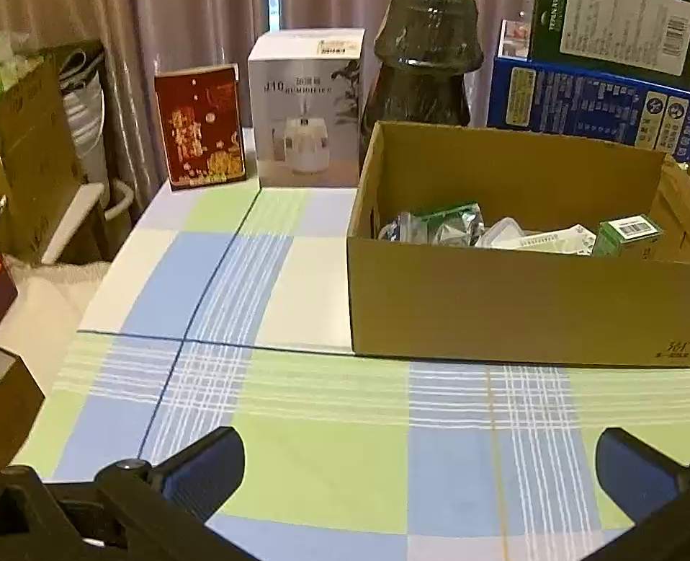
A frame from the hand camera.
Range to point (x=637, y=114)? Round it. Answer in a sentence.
The camera is 0.55 m from point (x=637, y=114).
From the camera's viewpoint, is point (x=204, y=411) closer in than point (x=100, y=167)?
yes
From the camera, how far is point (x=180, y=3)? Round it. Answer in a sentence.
It's 1.44 m away.
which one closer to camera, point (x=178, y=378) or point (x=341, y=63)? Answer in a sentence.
Point (x=178, y=378) is nearer the lens.
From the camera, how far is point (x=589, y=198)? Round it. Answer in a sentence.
The camera is 0.57 m from point (x=589, y=198).
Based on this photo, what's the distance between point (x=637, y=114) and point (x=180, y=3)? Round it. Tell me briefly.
Around 1.39 m.
